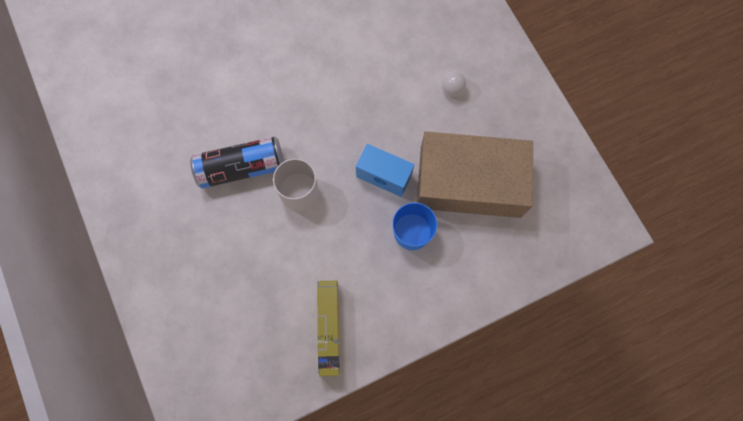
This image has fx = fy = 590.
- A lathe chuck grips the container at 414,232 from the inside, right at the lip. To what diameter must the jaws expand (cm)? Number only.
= 6.3
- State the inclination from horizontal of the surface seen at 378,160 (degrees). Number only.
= 0
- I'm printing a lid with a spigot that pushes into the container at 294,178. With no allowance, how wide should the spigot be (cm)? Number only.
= 5.9
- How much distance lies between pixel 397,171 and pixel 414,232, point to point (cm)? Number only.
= 9.9
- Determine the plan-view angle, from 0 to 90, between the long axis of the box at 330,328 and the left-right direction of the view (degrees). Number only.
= 88
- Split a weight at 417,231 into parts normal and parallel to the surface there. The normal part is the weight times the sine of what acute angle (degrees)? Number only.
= 90
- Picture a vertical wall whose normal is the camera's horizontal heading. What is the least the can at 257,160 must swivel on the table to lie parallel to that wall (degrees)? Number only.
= 14
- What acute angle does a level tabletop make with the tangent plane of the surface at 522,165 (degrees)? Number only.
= 0
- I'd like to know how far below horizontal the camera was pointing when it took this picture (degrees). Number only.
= 75
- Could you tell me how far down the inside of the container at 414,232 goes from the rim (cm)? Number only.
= 4.7
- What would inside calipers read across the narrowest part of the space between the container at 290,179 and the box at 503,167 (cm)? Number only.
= 15.2
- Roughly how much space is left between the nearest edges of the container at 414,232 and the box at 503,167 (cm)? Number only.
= 0.5
